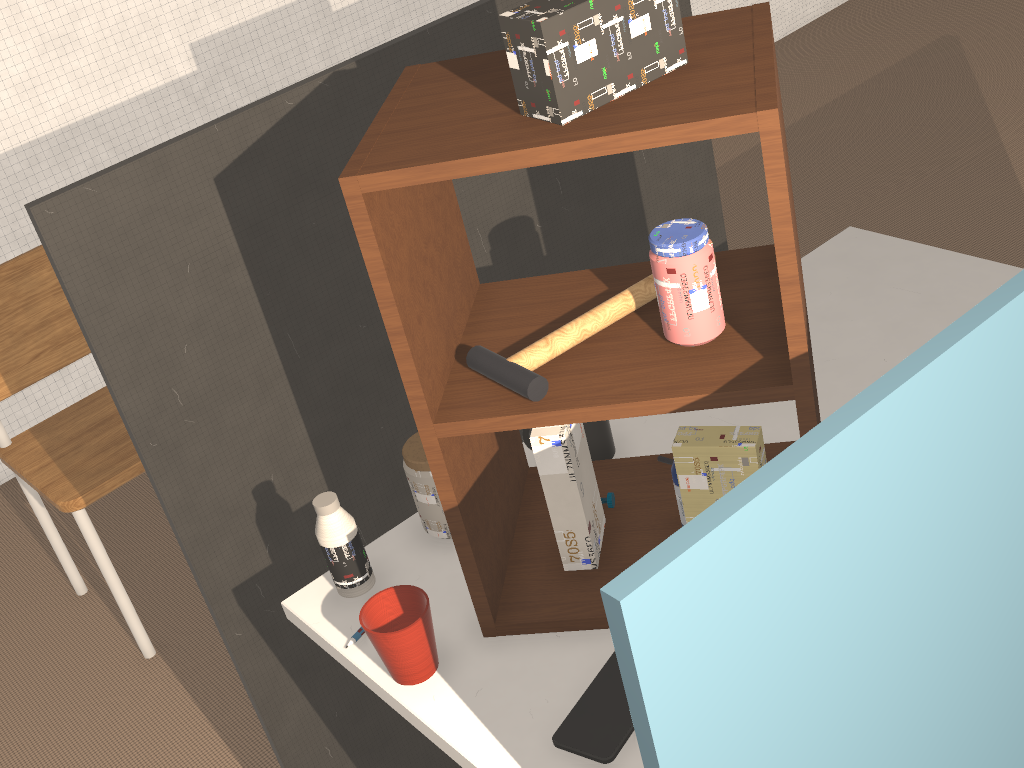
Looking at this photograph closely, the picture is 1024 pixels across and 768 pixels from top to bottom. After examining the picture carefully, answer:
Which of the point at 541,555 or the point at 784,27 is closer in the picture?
the point at 541,555

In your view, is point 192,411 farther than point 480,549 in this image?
Yes

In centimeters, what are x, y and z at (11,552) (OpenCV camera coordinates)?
(-135.0, 45.4, 351.3)

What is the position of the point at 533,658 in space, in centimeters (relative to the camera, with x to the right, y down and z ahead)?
(2.4, 30.2, 143.2)

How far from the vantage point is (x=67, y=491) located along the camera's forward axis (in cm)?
280.4

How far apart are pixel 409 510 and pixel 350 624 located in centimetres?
55.8

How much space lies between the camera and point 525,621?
145.9 centimetres

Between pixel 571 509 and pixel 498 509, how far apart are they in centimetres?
11.0

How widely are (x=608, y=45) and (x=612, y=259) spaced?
105.5cm

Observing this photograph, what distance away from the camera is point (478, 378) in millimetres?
1382

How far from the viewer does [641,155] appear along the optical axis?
219.5cm

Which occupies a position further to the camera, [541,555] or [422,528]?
[422,528]

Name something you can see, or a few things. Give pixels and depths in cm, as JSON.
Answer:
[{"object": "cup", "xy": [406, 645], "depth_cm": 139.9}, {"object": "jar", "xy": [686, 282], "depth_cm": 129.4}]

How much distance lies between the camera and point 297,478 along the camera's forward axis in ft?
6.39

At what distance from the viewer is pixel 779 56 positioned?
17.729ft

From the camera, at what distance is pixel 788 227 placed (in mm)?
1152

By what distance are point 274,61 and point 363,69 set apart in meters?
2.36

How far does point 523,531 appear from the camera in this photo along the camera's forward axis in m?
1.60
